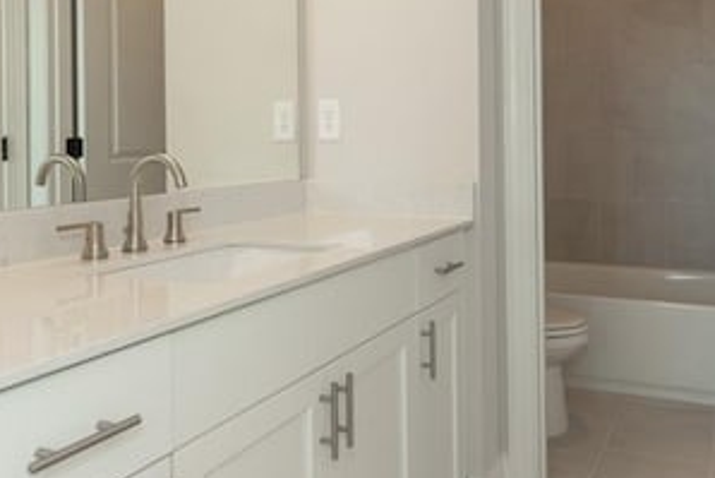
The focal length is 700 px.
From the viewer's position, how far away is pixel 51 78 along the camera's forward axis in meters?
1.50

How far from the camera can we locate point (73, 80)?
1551 mm

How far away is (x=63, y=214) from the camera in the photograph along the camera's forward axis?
153 cm

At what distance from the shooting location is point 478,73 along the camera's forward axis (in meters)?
1.86

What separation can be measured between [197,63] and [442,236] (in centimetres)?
79

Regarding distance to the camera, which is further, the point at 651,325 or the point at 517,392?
the point at 651,325

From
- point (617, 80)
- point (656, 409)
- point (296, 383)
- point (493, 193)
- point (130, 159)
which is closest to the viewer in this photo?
point (296, 383)

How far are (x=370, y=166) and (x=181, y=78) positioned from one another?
0.58m

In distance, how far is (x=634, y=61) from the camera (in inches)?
134

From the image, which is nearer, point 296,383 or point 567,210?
point 296,383

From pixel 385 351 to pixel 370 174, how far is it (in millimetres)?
705

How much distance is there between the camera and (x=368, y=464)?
4.79ft

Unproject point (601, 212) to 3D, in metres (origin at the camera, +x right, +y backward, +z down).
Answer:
(1.32, -3.64, -0.14)

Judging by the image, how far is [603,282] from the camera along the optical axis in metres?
3.58

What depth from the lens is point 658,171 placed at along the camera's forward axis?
3450mm

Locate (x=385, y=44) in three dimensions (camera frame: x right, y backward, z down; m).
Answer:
(0.08, -1.98, -0.57)

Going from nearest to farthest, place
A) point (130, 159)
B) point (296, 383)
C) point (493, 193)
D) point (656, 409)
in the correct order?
point (296, 383), point (130, 159), point (493, 193), point (656, 409)

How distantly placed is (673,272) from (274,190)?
7.63 feet

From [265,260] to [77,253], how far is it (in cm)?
38

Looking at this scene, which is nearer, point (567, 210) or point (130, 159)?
point (130, 159)

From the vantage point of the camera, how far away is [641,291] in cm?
345

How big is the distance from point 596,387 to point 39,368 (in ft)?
8.38

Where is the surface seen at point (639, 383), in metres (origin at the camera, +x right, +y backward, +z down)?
(1.17, -2.84, 0.58)
